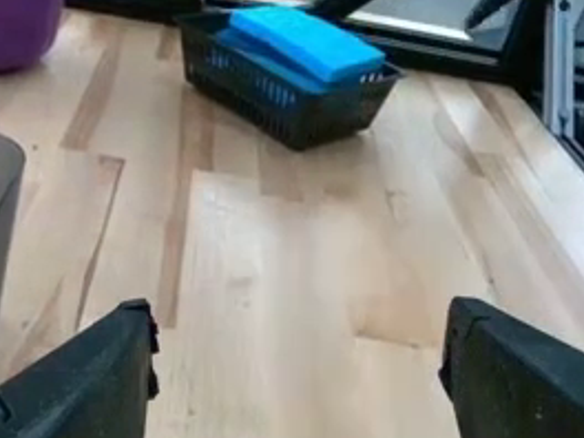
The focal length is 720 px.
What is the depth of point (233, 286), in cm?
37.3
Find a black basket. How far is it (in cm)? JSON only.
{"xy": [306, 118], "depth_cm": 50.1}
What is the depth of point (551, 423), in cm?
7.8
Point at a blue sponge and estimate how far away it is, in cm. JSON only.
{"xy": [335, 56], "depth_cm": 51.6}
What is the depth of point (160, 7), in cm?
69.8
